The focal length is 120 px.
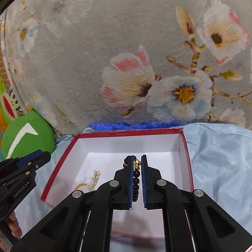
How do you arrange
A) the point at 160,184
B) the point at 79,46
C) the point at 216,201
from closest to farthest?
1. the point at 160,184
2. the point at 216,201
3. the point at 79,46

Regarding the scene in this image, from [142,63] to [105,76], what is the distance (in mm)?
116

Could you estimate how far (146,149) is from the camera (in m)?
0.35

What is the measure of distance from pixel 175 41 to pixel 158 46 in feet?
0.15

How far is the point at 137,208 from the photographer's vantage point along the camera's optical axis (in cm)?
22.9

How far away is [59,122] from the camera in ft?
1.68

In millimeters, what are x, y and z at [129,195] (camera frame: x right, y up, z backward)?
(1, -45, -68)

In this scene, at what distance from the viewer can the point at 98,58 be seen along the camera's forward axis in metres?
0.30

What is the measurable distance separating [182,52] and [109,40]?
0.617ft

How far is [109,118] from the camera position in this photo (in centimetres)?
46.1

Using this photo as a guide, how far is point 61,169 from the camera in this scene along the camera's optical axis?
11.44 inches

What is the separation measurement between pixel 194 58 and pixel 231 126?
0.29 meters

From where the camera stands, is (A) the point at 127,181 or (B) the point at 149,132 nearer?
(A) the point at 127,181

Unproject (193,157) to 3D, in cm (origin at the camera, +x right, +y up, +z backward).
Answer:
(19.0, -8.8, -29.7)

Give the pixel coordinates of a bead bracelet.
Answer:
[136, 180]

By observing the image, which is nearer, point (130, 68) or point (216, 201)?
point (216, 201)

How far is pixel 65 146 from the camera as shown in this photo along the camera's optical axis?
0.48 metres

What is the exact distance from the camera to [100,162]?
0.38 metres
